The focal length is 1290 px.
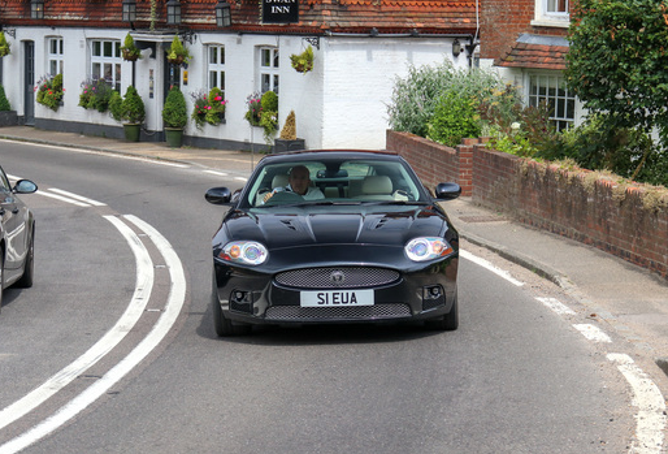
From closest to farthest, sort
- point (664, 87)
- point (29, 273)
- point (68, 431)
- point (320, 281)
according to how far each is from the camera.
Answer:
point (68, 431) → point (320, 281) → point (29, 273) → point (664, 87)

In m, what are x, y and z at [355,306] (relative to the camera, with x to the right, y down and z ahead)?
(0.16, 0.59, 9.53)

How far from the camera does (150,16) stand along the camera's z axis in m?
36.9

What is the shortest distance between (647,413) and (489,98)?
17.4 meters

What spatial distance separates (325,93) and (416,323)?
2045cm

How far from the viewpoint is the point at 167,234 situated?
17.5 meters

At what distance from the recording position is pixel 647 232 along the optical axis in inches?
524

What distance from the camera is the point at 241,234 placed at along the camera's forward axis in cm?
998

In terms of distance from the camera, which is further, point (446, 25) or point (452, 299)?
point (446, 25)

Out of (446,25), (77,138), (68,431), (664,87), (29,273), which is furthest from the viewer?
(77,138)

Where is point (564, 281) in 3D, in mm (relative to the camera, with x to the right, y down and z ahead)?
(2311, 547, 12850)

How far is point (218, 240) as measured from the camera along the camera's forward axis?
10151 mm

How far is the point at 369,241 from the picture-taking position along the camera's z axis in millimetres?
9739

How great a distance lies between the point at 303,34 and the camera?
31.0 m

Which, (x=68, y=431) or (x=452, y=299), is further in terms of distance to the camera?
(x=452, y=299)

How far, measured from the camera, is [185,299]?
39.9 ft

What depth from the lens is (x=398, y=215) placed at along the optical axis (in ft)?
34.1

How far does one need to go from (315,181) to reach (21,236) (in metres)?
3.25

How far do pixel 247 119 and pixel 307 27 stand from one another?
329 centimetres

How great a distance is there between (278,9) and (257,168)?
19.8m

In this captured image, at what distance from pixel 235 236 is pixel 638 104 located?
8962 millimetres

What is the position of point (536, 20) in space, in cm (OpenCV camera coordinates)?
(423, -433, 2683)
